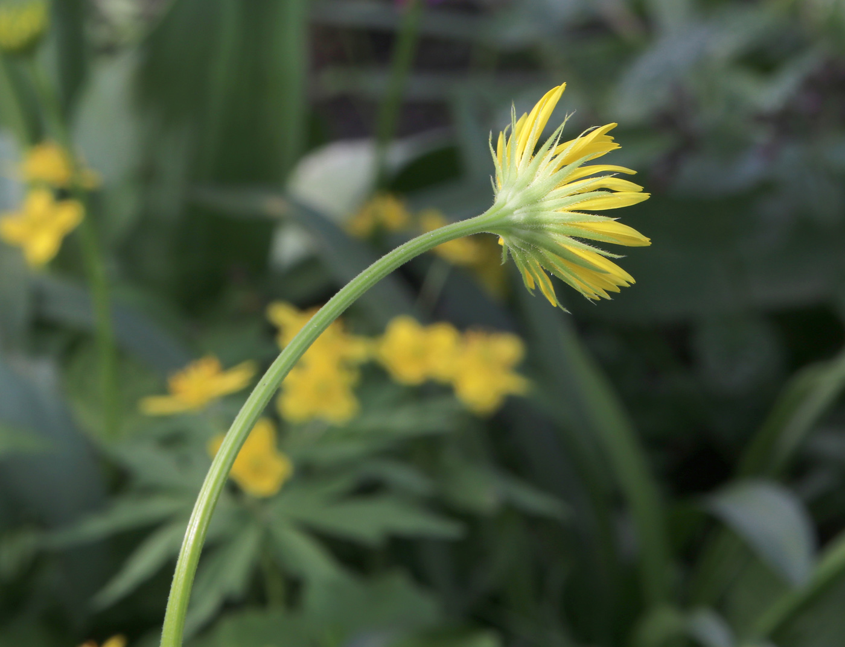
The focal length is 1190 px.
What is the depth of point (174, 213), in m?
0.500
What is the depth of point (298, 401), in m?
0.341
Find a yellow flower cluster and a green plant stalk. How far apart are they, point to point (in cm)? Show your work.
Yellow flower cluster: at (399, 360), depth ≈ 36.1 cm
Green plant stalk: at (88, 252), depth ≈ 35.4 cm
Gap across the image ≈ 9.8 cm
Depth gap = 36.1 − 35.4 = 0.7 cm
Total distance = √(gap across the image² + depth gap²) = √(9.8² + 0.7²) = 9.8 cm
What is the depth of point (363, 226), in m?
0.459
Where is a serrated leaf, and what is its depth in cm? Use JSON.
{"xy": [369, 518], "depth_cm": 33.0}
